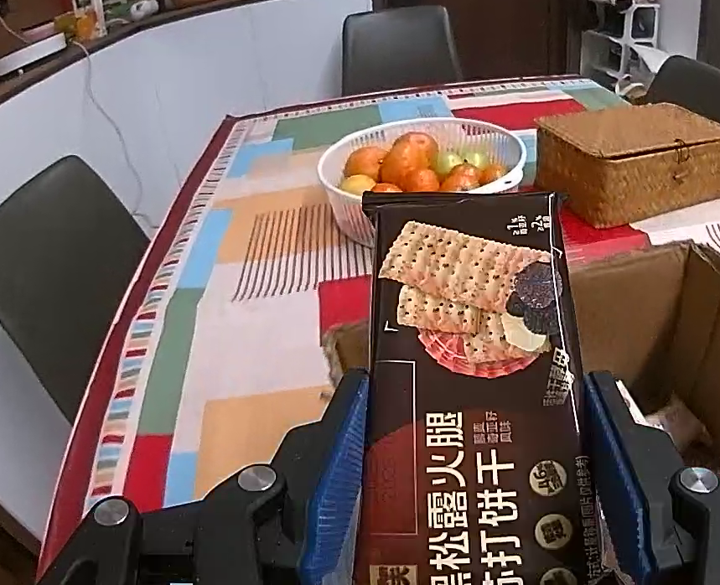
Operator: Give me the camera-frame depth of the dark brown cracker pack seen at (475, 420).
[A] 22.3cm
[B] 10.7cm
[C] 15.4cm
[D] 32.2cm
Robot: [B]
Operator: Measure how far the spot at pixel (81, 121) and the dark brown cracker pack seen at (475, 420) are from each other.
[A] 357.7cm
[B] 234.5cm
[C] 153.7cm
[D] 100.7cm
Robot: [C]
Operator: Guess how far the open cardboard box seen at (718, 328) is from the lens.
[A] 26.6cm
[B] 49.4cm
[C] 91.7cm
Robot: [A]
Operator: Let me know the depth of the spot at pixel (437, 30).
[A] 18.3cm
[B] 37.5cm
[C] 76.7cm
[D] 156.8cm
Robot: [D]
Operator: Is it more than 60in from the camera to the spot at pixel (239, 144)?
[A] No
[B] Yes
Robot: [A]
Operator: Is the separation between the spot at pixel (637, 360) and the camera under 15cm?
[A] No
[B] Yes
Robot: [A]
